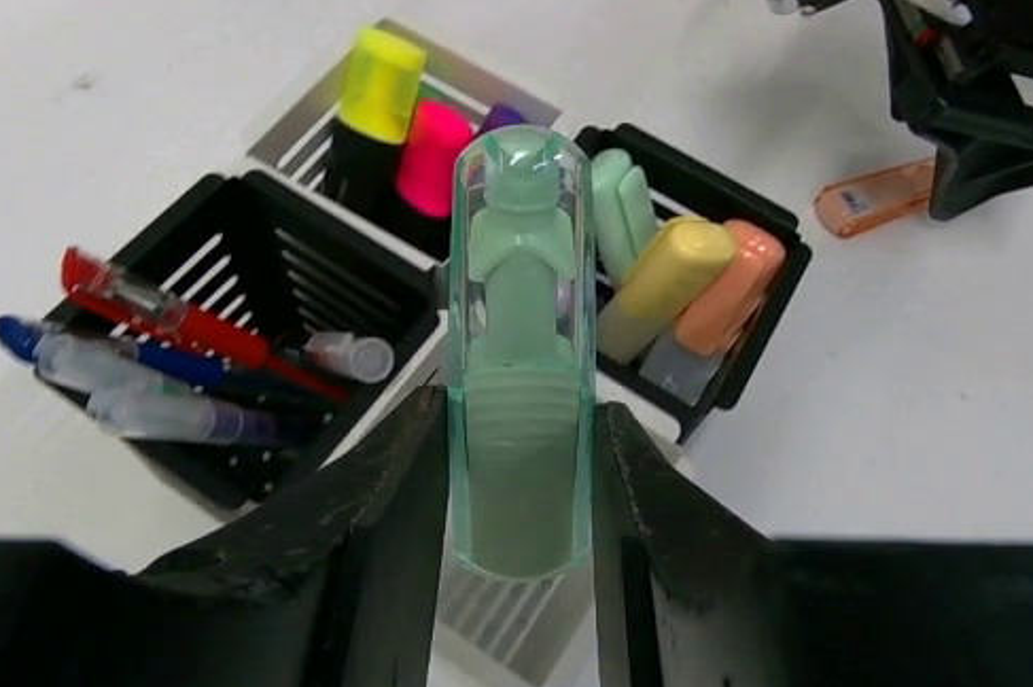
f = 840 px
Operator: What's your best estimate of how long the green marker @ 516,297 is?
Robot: 79 millimeters
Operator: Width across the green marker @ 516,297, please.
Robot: 24 millimeters
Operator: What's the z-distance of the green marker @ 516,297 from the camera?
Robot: 132 millimeters
